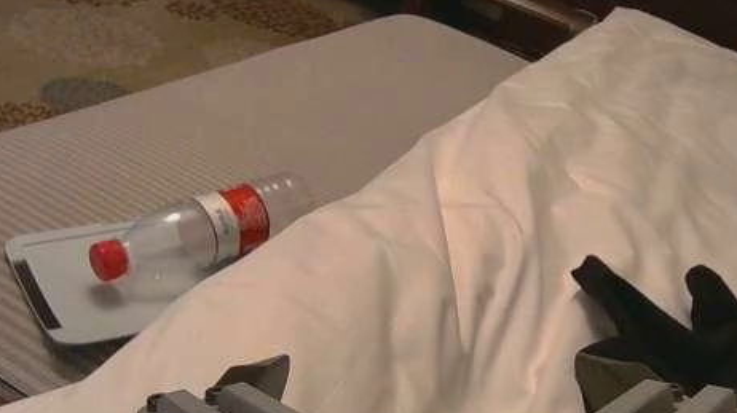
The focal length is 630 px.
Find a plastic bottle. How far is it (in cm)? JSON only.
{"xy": [176, 243], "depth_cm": 53.7}
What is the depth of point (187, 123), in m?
0.80
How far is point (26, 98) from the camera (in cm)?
155.9
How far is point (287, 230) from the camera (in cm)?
37.8
